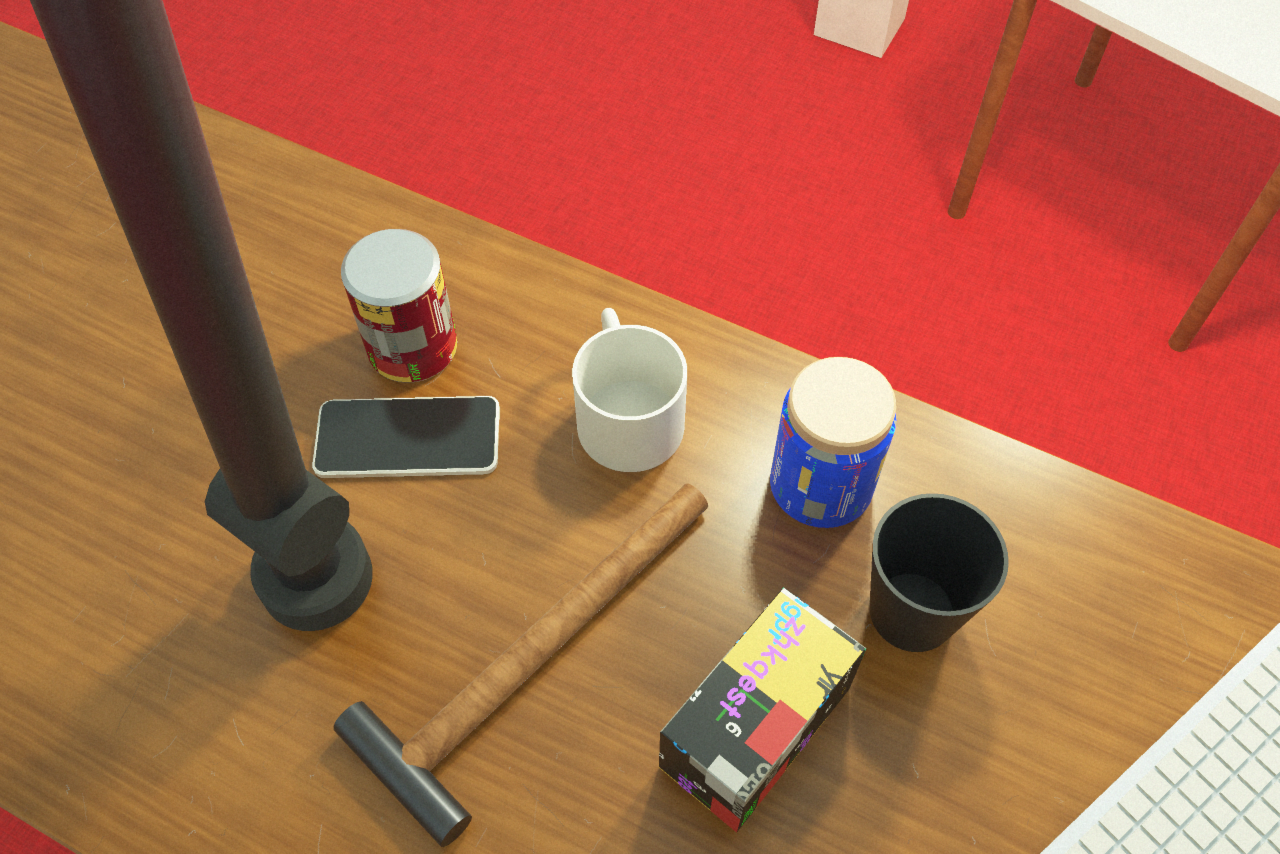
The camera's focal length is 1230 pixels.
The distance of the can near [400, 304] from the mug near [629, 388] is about 196 mm.
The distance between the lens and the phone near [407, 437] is 959 mm.
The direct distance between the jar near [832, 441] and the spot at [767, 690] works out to 171 mm.
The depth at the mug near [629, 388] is 987 mm.
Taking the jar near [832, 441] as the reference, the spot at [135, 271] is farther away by 232 mm.
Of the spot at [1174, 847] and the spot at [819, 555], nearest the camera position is the spot at [1174, 847].
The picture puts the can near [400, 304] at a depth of 905 mm.
